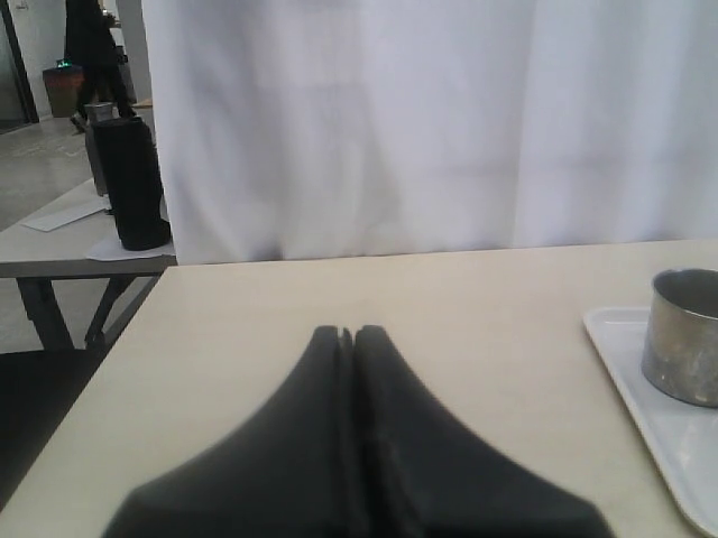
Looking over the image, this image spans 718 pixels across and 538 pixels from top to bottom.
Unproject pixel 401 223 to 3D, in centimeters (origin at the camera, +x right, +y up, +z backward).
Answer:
(5.4, 2.5, -67.1)

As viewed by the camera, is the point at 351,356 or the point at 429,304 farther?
the point at 429,304

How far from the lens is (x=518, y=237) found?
2.243 ft

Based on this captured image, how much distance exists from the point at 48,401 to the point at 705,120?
29.28 inches

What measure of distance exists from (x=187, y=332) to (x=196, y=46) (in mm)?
292

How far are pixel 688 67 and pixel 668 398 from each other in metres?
0.375

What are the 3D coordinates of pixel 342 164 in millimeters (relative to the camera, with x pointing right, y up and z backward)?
(-16, 92, -634)

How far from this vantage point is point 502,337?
0.513m

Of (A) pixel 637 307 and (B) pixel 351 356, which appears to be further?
(A) pixel 637 307

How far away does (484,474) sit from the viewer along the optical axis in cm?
6.4

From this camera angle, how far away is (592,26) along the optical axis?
0.577 m

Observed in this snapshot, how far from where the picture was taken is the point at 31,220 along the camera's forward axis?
929 millimetres

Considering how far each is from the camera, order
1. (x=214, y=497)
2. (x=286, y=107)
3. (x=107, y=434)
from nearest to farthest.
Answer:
(x=214, y=497), (x=107, y=434), (x=286, y=107)

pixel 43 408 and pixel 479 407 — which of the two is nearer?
pixel 479 407

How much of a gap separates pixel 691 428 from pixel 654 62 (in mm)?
391

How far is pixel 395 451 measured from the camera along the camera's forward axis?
69mm

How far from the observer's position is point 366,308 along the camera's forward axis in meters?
0.574

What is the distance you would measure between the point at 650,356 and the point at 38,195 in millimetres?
3277

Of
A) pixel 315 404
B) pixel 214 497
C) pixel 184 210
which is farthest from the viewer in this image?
pixel 184 210

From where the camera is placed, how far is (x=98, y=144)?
0.724 metres

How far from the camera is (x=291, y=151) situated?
2.053 ft

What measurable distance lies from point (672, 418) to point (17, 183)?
369.9cm

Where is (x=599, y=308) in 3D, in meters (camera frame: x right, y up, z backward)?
(0.234, -0.063, -0.537)
